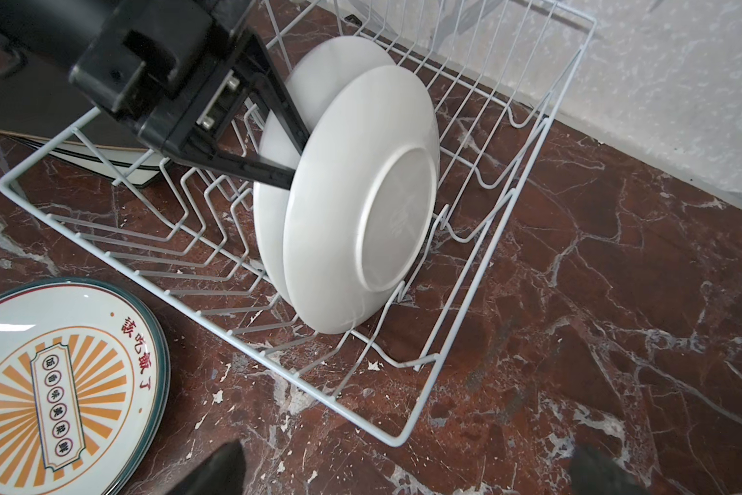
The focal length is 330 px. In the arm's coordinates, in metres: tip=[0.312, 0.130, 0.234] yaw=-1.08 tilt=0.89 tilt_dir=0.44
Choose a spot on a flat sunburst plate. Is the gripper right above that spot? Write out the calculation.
Flat sunburst plate: at (45, 395)
Going straight down, the gripper lands at: (385, 442)
Offset right in the picture ~ -0.286 m
Offset up in the picture ~ 0.033 m
Picture right, in the arm's axes = (cos(yaw), sin(yaw)) = (cos(-1.08), sin(-1.08)) = (0.471, -0.882)
Picture up, in the arm's axes = (-sin(yaw), cos(yaw)) = (0.882, 0.471)
Move = offset right * picture right + offset up * picture up = -0.286 * (0.471, -0.882) + 0.033 * (0.882, 0.471) = (-0.106, 0.268) m
Target = tip + move = (0.312, 0.130) + (-0.106, 0.268) = (0.206, 0.398) m
Length of the move = sqrt((-0.106)**2 + 0.268**2) = 0.288 m
Lined up (within 0.02 m)? 0.288 >= 0.02, so no
